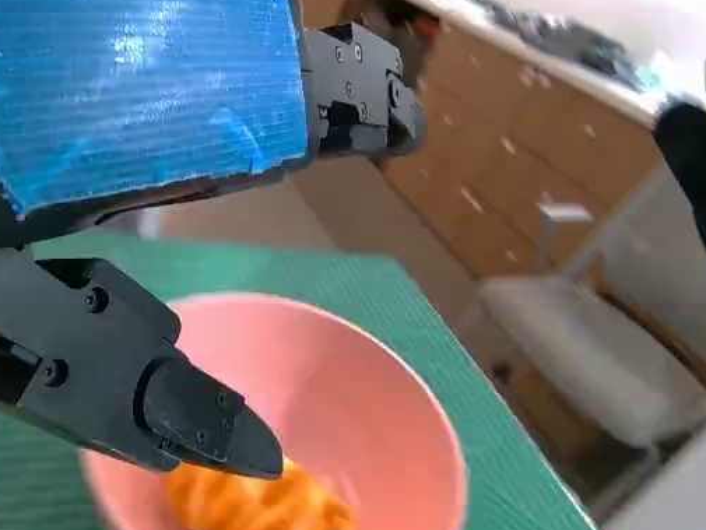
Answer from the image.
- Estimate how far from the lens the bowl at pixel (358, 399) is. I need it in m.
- About 0.35 m.
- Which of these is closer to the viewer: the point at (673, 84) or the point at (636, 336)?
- The point at (636, 336).
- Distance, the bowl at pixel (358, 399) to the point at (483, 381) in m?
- About 0.22 m.
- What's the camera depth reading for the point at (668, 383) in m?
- About 1.23 m.
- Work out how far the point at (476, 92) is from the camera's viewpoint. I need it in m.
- About 2.21 m.
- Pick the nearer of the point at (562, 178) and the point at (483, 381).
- The point at (483, 381).
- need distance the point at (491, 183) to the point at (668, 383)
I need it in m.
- About 1.07 m.
